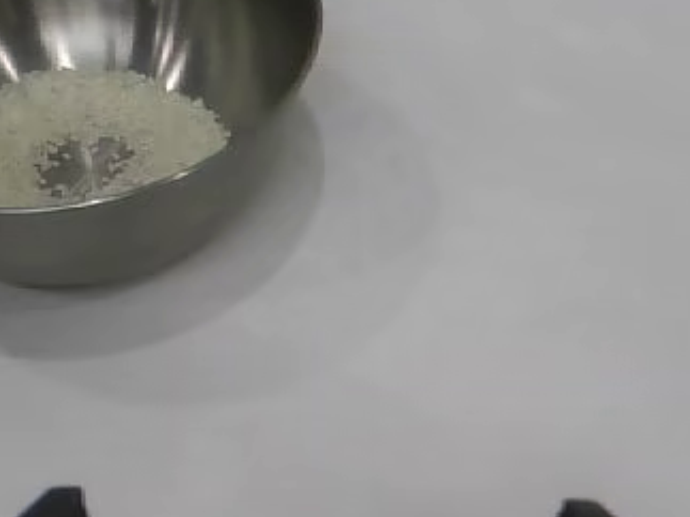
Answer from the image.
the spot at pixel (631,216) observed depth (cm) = 42.0
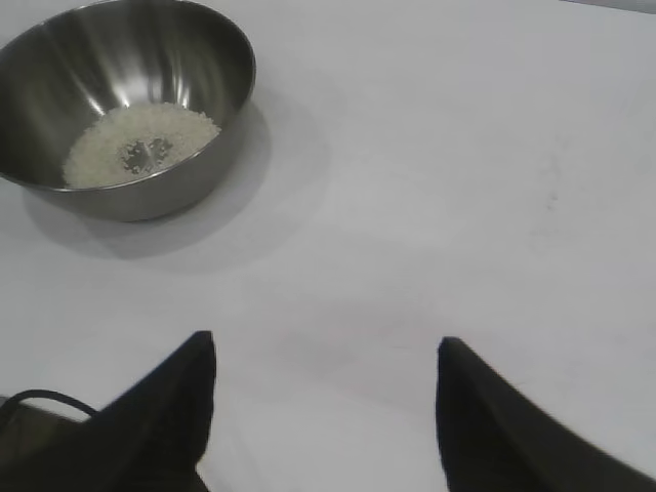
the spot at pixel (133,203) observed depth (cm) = 32.1
